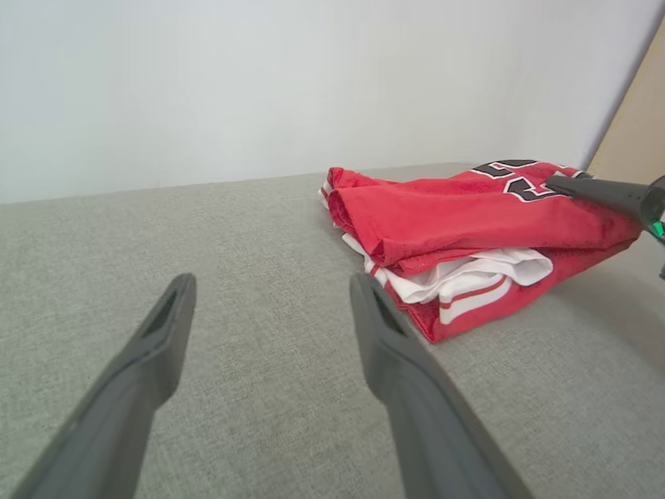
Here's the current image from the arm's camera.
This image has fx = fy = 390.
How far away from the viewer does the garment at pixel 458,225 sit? approximately 283 mm
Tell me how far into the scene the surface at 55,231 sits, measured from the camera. approximately 256 mm
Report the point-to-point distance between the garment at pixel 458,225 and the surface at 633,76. approximately 924 mm
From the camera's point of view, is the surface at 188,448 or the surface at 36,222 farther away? the surface at 36,222
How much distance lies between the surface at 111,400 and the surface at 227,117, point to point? approximately 534 mm
